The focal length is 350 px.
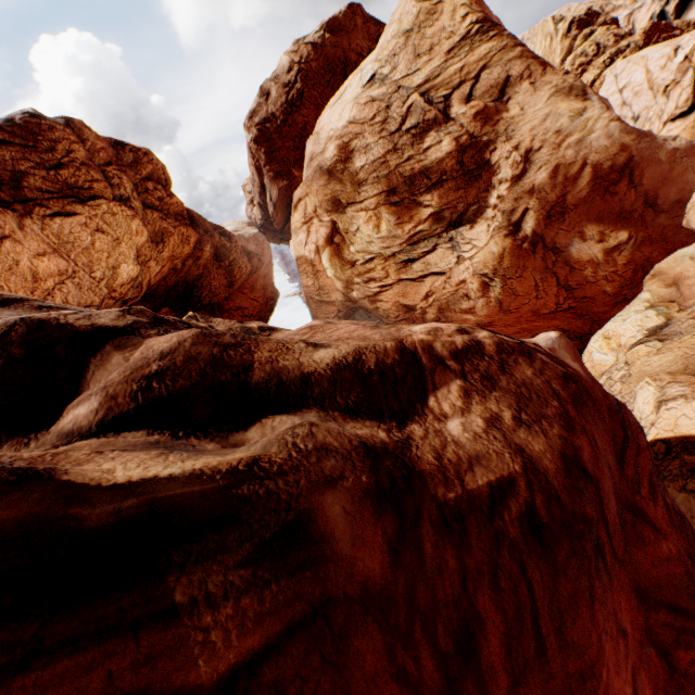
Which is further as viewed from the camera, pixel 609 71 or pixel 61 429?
pixel 609 71

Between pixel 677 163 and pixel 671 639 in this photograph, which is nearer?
pixel 671 639

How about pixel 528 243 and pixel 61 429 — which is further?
pixel 528 243

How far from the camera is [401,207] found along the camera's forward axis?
24.3 metres

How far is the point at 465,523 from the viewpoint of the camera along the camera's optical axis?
4.11 meters

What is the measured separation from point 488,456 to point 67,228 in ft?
91.2

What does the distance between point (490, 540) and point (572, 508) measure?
1.32 meters

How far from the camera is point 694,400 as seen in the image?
10156mm

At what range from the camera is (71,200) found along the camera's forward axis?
22438mm

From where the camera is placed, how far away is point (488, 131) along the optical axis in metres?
22.2

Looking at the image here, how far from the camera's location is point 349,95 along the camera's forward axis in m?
28.5

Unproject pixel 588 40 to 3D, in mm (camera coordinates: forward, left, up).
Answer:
(55625, -38503, 49106)

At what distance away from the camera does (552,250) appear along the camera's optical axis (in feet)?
70.4

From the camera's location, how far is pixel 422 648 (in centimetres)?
331

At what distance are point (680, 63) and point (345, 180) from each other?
4037 cm

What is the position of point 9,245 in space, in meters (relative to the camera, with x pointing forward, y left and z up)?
(20.08, 19.54, 5.87)

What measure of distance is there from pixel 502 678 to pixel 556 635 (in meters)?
0.96

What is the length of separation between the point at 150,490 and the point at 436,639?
308cm

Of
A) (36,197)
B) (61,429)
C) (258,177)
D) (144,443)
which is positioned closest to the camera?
(144,443)

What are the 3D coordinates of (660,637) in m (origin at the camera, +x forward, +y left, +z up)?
(5.34, -4.81, -4.46)

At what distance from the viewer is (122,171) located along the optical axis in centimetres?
2617

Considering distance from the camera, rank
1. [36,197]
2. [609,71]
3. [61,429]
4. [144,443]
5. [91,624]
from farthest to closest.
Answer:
[609,71] > [36,197] > [61,429] > [144,443] > [91,624]

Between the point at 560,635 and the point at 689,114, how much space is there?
5211 cm
